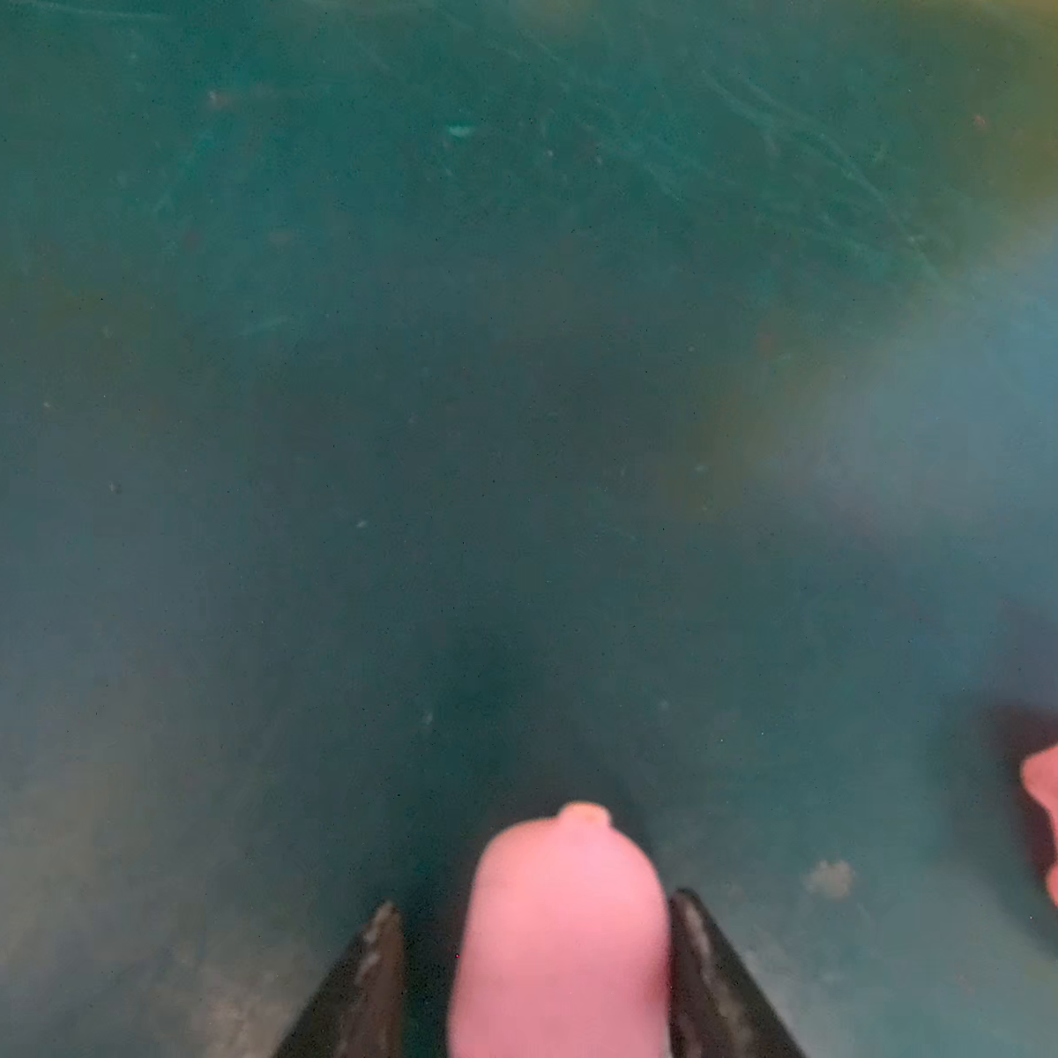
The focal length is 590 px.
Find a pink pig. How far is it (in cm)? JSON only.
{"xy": [559, 989], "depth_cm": 7.8}
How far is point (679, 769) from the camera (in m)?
0.105
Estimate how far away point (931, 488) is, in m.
0.116
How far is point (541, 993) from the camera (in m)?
0.078
